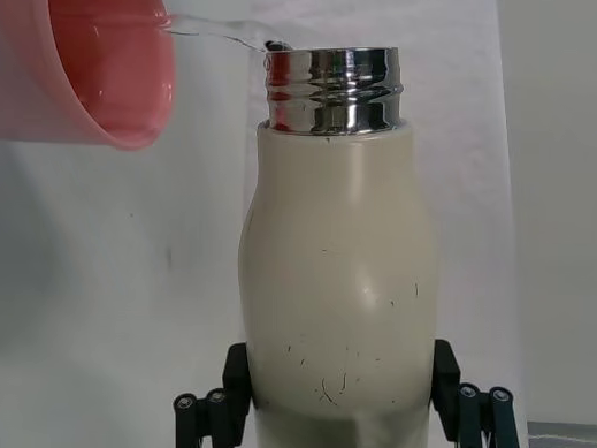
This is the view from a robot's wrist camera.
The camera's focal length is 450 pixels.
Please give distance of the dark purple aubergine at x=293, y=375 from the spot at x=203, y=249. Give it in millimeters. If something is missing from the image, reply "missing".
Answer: missing
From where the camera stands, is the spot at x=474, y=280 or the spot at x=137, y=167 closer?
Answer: The spot at x=137, y=167.
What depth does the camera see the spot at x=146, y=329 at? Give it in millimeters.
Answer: 311 mm.
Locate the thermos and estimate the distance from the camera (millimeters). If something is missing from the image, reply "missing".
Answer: x=338, y=295, 126 mm
